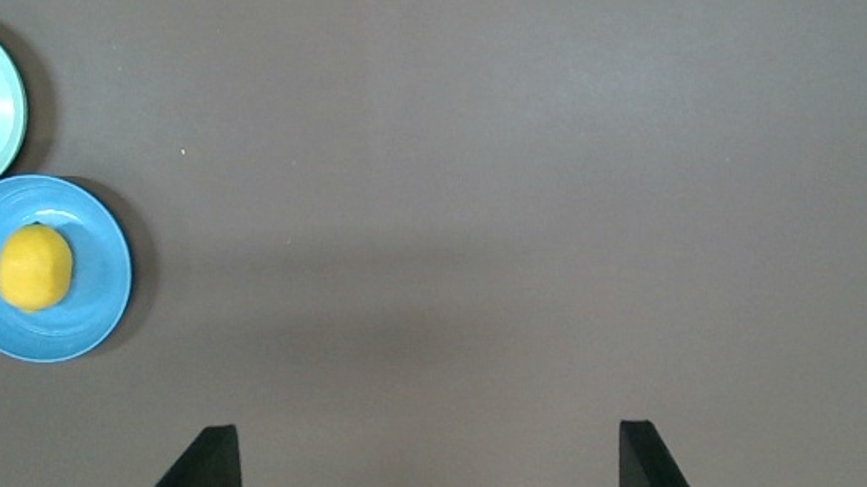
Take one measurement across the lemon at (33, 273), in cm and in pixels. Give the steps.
Actual span ≈ 8.7 cm
Opposite edges: (21, 310), (49, 227)
Span in pixels = sqrt((49 - 21)^2 + (310 - 227)^2) = 88 px
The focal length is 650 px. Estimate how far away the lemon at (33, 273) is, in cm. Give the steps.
Distance from the camera = focal length * actual span / span in pixels = 650 * 8.7 / 88 = 64.3 cm
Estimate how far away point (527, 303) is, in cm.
67.2
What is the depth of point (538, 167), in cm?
65.8
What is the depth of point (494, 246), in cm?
66.7
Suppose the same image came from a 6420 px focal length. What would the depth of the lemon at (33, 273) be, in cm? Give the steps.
Distance from the camera = focal length * actual span / span in pixels = 6420 * 8.7 / 88 = 634.7 cm
